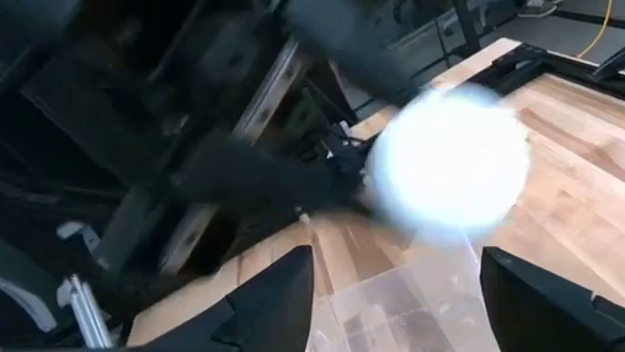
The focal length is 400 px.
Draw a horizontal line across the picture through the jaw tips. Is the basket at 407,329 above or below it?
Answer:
below
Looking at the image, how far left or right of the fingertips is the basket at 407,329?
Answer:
3.0 centimetres right
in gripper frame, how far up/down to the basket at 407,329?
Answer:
19.4 centimetres down
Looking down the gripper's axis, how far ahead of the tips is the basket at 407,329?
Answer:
20.9 centimetres
